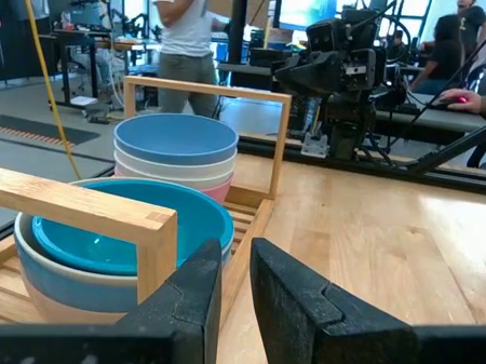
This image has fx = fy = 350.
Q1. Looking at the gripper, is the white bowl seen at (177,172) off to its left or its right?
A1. Going by the photo, left.

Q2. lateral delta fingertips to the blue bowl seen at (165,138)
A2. About 6.5 centimeters to the left, I think.

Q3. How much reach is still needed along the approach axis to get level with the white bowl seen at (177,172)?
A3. Roughly 26.2 centimeters.

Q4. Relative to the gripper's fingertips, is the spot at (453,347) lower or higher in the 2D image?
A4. The spot at (453,347) is lower in the 2D image.

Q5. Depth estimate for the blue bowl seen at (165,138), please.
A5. 46.8 centimeters, roughly.

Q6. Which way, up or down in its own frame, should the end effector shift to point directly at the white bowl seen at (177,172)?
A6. It's down.

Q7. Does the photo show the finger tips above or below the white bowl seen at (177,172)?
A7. The finger tips appear below the white bowl seen at (177,172) in the photo.

